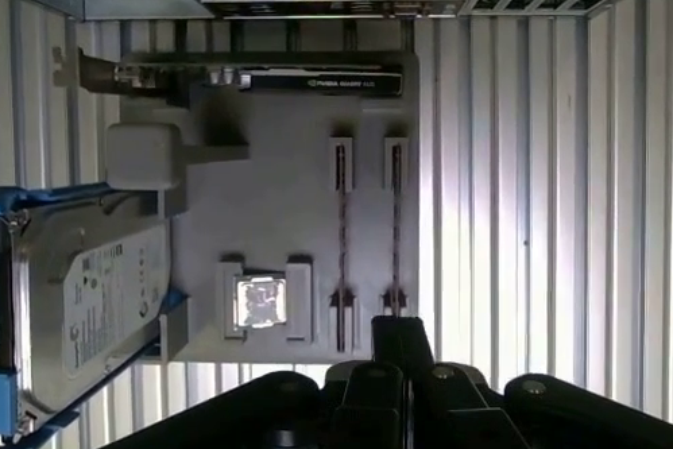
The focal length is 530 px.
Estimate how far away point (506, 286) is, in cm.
37.1
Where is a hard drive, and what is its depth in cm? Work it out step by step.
Location: (77, 266)
Edge pixels: (66, 194), (72, 404)
Size in the image = √((72 - 66)² + (404 - 194)²) = 210 px
True size ≈ 10.3 cm
Distance = focal length × true size / size in the image = 530 × 10.3 / 210 = 26.0 cm
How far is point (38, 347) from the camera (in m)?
0.233
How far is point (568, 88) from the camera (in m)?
0.362
